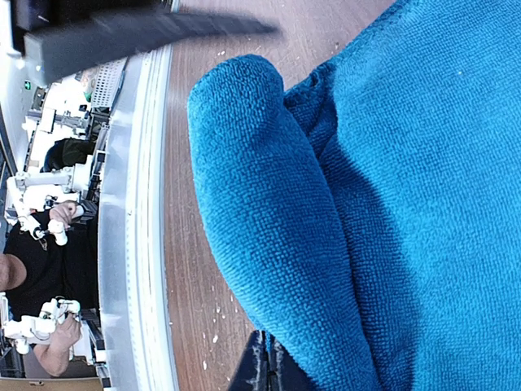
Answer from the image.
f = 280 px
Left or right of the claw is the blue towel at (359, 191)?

Right

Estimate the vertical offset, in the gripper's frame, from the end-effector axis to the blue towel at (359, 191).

Up: 2.0 in

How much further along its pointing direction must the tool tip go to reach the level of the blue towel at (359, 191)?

0.8 in

